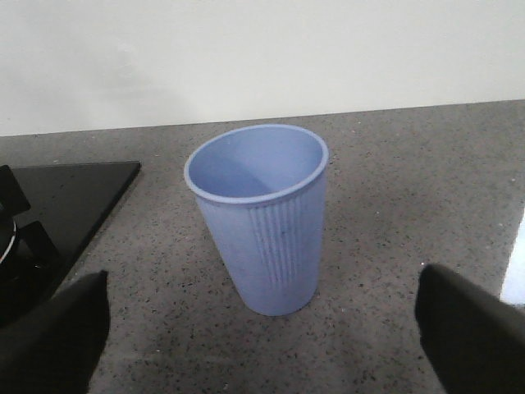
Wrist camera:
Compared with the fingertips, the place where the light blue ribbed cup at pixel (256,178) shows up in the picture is higher.
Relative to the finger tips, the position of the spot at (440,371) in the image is lower.
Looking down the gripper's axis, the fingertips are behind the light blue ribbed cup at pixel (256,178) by 6.2 inches.
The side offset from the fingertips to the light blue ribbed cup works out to 0.2 inches left.
